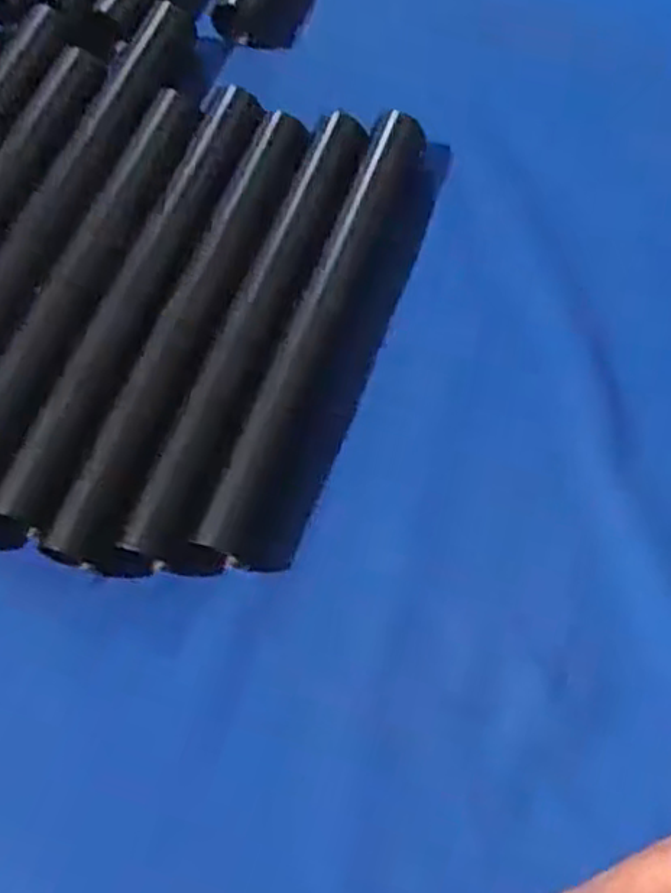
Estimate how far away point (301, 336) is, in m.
0.368
